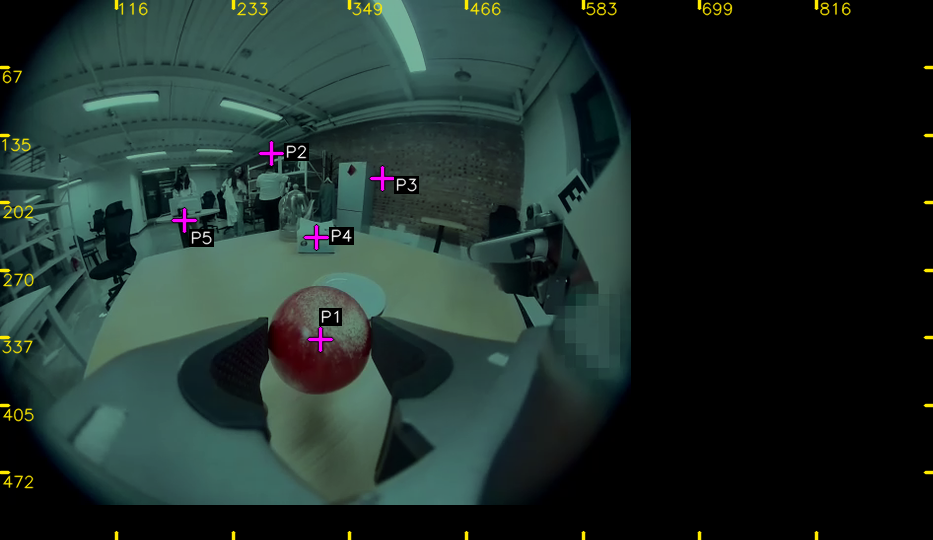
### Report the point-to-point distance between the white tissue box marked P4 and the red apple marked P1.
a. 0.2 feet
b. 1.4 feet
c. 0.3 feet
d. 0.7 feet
b

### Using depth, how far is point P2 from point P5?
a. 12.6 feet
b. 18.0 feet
a

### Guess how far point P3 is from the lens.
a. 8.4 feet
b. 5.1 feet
a

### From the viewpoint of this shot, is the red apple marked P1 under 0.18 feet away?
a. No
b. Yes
a

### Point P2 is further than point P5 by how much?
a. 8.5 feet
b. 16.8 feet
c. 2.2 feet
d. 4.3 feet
a

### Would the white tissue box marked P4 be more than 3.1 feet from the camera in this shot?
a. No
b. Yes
a

